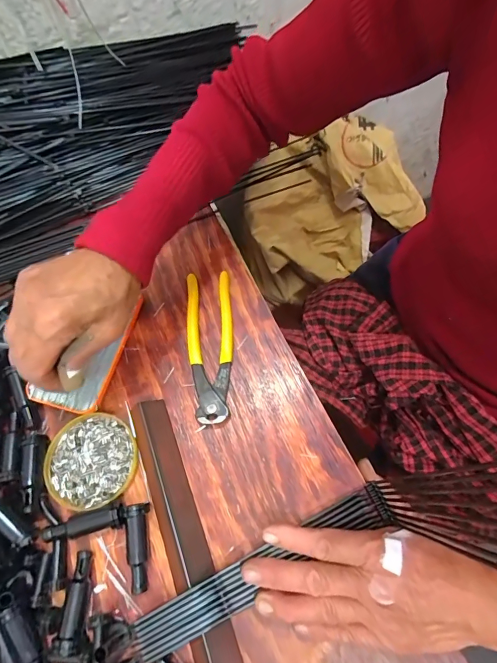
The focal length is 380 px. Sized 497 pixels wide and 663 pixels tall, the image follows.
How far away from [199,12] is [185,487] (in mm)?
673

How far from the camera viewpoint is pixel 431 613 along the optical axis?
0.884ft

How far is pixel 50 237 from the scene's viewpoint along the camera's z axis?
0.463m

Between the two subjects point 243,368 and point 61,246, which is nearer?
point 243,368

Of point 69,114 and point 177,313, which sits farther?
point 69,114

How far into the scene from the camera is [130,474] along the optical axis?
1.132 ft

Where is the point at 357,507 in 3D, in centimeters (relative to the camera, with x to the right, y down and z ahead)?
(9.4, 15.1, 32.2)

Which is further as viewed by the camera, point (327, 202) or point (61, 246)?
point (327, 202)

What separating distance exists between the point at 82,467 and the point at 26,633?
12.2 cm

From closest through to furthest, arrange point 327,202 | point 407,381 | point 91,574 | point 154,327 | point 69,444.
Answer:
point 91,574, point 69,444, point 154,327, point 407,381, point 327,202

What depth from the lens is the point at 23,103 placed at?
483 millimetres

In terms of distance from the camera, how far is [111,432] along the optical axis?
36.2cm

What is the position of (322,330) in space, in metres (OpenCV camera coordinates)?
(0.112, -0.001, 0.569)

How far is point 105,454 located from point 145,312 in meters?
0.151

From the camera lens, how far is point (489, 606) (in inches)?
10.08

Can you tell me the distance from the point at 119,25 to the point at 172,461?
609 millimetres

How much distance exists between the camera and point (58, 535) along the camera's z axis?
0.321 meters

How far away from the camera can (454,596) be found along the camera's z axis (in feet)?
0.876

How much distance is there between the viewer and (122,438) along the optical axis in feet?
1.176

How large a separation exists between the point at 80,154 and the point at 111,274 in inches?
11.65

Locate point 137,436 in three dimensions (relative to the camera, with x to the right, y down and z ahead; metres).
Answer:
(-0.106, 0.100, 0.360)

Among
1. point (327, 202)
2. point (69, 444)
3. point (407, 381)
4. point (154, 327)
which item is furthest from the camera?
point (327, 202)

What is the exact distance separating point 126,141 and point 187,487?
44.2cm
